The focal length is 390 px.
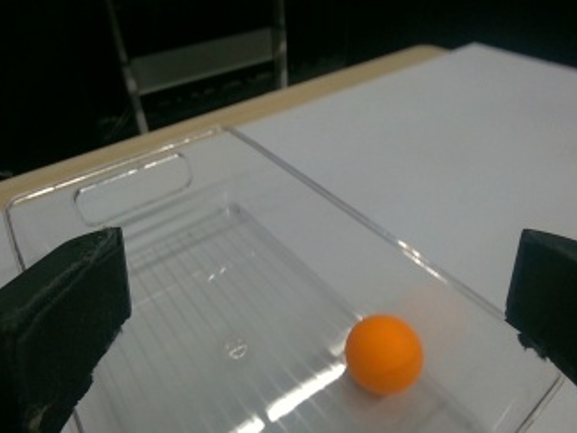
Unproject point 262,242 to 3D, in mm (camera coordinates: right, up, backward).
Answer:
(-21, -21, -316)

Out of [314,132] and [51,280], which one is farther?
[314,132]

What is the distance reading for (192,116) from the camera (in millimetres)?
2031

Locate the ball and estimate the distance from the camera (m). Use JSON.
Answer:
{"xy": [384, 354], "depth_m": 0.199}

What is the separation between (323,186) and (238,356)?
0.604 feet

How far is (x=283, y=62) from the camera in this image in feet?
6.573

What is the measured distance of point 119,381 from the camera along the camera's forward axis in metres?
0.228

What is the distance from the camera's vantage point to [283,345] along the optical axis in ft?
0.802

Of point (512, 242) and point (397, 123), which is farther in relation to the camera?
point (397, 123)

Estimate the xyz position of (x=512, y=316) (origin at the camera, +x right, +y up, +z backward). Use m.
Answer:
(0.050, -0.022, -0.087)

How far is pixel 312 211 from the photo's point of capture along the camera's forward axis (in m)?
0.346

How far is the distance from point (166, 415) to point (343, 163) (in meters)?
0.280

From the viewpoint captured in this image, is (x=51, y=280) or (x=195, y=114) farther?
(x=195, y=114)

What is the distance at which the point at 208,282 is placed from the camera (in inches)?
11.21

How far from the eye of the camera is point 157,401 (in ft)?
0.719

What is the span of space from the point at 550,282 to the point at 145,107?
2.157 meters

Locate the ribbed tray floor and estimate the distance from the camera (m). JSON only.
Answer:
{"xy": [199, 271], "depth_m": 0.293}

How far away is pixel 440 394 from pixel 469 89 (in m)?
0.447

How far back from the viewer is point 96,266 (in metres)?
0.073
